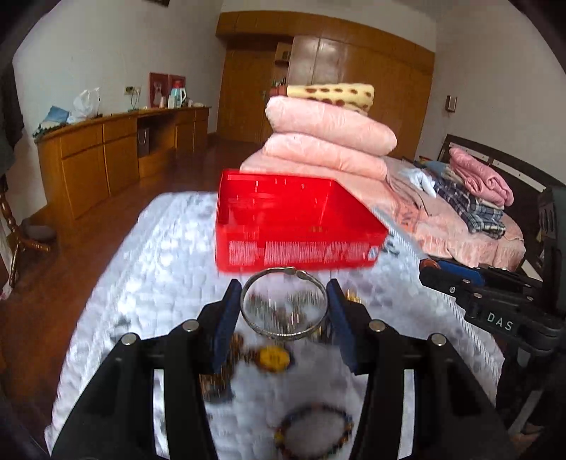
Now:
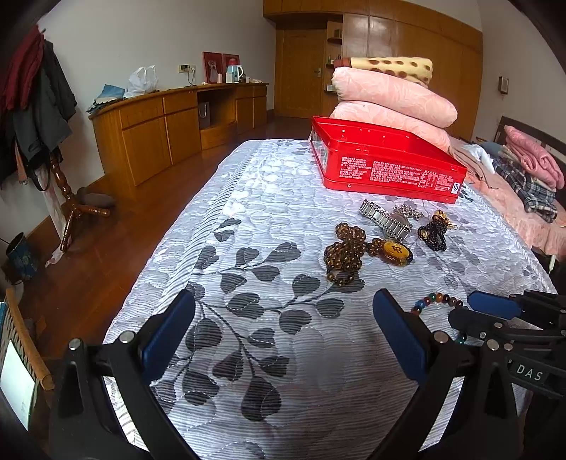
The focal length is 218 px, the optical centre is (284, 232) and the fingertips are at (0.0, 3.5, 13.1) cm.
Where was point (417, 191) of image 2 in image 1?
[325, 264]
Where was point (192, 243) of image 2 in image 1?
[93, 343]
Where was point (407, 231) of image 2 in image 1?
[296, 328]
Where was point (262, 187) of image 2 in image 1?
[155, 274]
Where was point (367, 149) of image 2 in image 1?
[256, 235]
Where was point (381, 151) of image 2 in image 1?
[276, 230]
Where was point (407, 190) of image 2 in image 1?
[312, 265]
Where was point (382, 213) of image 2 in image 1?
[267, 310]
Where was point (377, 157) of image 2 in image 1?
[271, 238]
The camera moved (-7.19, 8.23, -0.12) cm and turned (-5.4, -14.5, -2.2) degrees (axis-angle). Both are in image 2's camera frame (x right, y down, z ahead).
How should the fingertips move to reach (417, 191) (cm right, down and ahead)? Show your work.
Match in image 1: (325, 264)
Lens distortion: too large to triangulate
Depth by eye ≈ 27.6 cm
Right of the camera ≈ 19.7 cm
Down from the camera ≈ -6.0 cm
From the fingertips = (right, down, depth) - fingertips = (19.7, -6.0, 27.6) - (0.0, 3.5, 13.1) = (19.7, -9.5, 14.5) cm
If I closed now, would that point be between the fingertips? no
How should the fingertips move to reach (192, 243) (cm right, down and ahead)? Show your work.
Match in image 1: (93, 343)
Lens distortion: too large to triangulate
Depth by eye ≈ 18.8 cm
Right of the camera ≈ -8.5 cm
Down from the camera ≈ 1.0 cm
From the fingertips = (right, down, depth) - fingertips = (-8.5, 1.0, 18.8) - (0.0, 3.5, 13.1) = (-8.5, -2.5, 5.7) cm
If I closed now, would that point be between the fingertips? no
